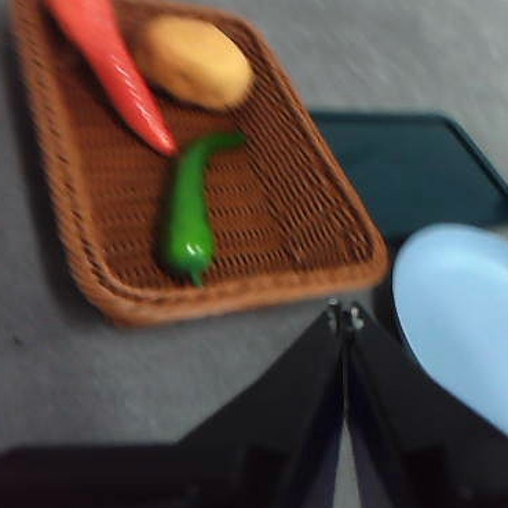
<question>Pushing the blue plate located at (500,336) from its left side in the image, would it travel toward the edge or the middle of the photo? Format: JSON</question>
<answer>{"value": "the edge"}</answer>
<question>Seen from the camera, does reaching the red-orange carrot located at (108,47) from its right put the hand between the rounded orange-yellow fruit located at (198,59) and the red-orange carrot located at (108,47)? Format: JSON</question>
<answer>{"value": "yes"}</answer>
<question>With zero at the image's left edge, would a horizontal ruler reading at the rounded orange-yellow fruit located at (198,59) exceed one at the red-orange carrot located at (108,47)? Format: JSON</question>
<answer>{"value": "yes"}</answer>
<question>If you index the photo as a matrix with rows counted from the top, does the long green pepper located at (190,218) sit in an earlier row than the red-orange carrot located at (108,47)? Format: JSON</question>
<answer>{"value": "no"}</answer>
